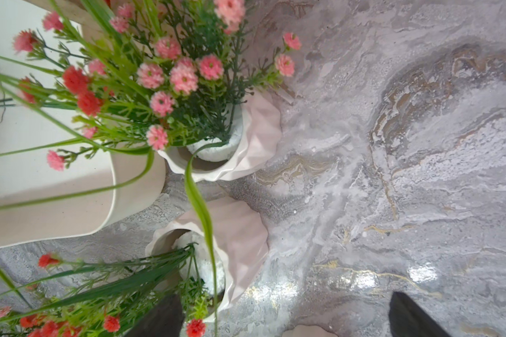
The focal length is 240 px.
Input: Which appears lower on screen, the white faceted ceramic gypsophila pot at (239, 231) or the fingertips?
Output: the fingertips
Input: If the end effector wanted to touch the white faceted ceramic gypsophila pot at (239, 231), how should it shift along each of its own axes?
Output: left by 3.9 centimetres; down by 5.5 centimetres; forward by 10.8 centimetres
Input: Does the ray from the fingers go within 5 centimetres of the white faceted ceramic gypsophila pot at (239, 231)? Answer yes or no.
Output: no
